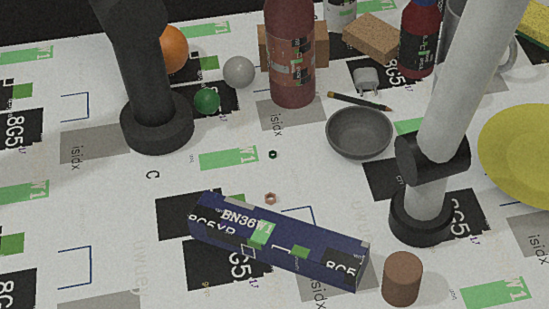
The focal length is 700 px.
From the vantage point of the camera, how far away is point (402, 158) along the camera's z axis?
2.260 ft

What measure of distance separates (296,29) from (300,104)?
0.123 metres

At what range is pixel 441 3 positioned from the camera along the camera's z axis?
38.79 inches

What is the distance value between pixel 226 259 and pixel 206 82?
0.930 feet

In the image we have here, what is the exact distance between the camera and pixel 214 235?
759mm

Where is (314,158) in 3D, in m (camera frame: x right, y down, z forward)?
(0.049, 0.004, 0.852)

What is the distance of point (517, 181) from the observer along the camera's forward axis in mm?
803

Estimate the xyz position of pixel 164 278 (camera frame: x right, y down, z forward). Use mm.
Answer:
(-117, 132, 754)

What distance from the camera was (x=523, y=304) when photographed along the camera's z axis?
706 millimetres

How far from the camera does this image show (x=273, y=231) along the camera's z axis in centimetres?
74.0

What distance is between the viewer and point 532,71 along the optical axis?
3.058ft

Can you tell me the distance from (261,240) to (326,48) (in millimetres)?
314

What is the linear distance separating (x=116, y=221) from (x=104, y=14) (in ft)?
0.773

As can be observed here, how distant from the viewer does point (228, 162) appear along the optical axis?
855 millimetres
